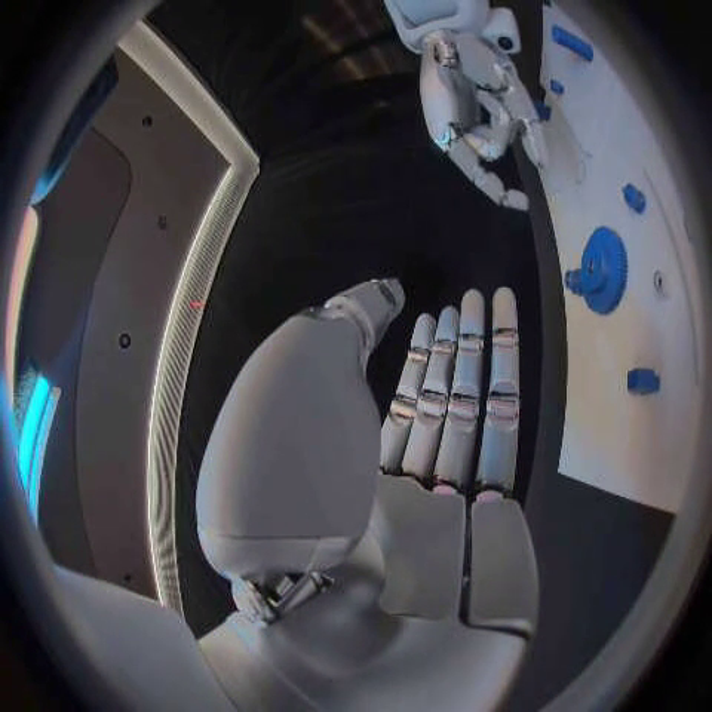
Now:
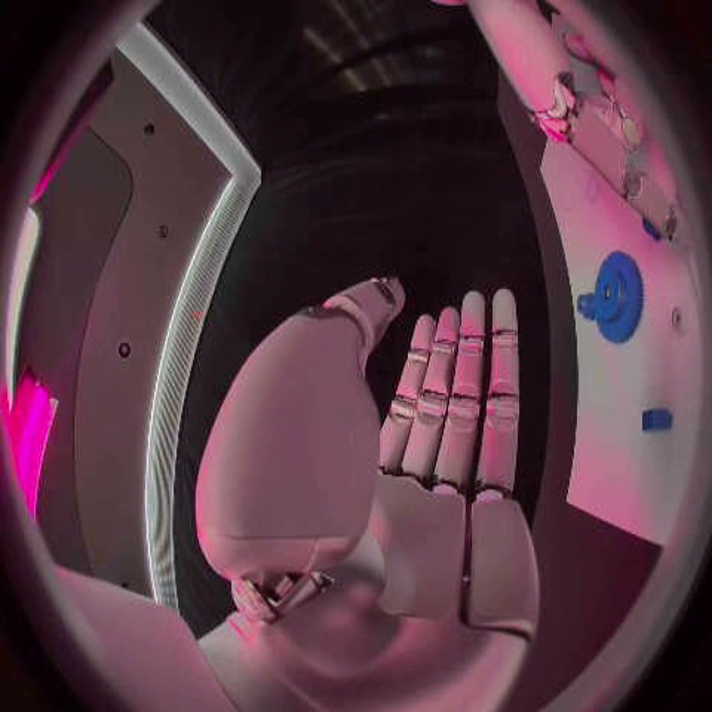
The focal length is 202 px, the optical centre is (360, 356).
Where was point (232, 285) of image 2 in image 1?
[231, 274]
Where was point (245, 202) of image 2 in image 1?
[244, 191]
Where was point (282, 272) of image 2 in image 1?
[282, 260]
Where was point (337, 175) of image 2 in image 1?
[336, 164]
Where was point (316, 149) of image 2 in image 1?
[315, 137]
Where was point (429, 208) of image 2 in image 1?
[428, 198]
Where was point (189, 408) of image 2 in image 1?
[189, 398]
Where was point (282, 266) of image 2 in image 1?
[282, 254]
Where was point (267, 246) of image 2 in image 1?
[266, 235]
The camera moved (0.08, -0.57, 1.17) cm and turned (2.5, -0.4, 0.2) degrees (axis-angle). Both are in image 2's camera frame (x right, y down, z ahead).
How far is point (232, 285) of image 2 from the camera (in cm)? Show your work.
Same point in image 1: (231, 274)
Lens distortion: too large to triangulate
Depth by eye: about 101.2 cm
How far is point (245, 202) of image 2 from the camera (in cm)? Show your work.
Same point in image 1: (244, 191)
Lens distortion: too large to triangulate
Depth by eye: about 124.9 cm
